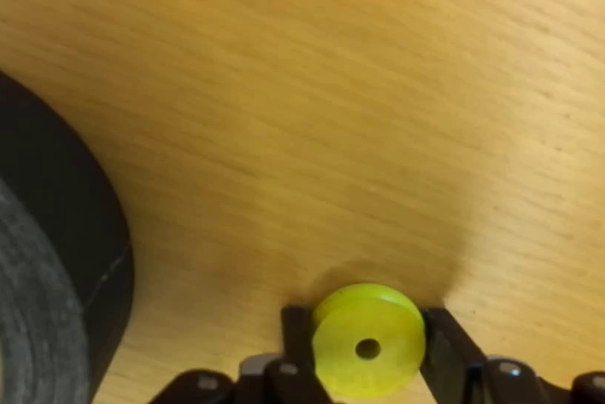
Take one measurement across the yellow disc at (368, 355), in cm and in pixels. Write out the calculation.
True size ≈ 3.5 cm
Endpoints: (368, 284), (368, 396)
Size in the image = 396 - 284 = 112 px
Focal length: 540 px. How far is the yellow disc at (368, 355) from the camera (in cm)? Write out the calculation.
Depth = focal length × true size / size in the image = 540 × 3.5 / 112 = 16.9 cm
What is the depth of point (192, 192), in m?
0.15
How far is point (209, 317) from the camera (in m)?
0.17
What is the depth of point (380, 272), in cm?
16.4
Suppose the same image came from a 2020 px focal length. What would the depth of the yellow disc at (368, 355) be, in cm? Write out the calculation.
Depth = focal length × true size / size in the image = 2020 × 3.5 / 112 = 63.1 cm
